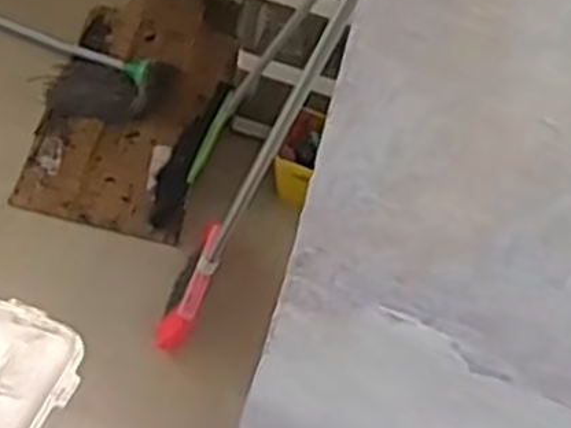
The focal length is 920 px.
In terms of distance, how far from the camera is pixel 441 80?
0.603 metres

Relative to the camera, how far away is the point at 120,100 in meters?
2.158

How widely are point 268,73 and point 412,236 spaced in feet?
3.951

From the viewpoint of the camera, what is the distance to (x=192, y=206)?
202.3 cm

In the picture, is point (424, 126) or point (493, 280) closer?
point (424, 126)

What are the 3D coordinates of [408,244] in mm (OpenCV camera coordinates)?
(98, 25, 770)

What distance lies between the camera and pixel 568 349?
2.700 ft

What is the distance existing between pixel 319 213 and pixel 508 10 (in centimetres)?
27.1

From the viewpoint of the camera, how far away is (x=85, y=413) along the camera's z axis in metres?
1.790

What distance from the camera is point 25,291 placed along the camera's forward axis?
195.0 cm

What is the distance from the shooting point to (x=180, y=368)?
5.992 feet

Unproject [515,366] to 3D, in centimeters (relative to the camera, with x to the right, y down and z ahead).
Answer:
(20.5, 13.9, 86.4)

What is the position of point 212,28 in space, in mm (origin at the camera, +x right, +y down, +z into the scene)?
(-185, -457, 2279)

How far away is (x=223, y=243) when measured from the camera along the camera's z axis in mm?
1801

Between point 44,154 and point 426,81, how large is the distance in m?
1.634

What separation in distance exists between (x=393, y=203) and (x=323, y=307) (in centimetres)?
19.6

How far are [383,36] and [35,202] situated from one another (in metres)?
1.585

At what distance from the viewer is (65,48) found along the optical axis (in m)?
2.260

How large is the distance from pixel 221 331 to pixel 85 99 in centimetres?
70.5
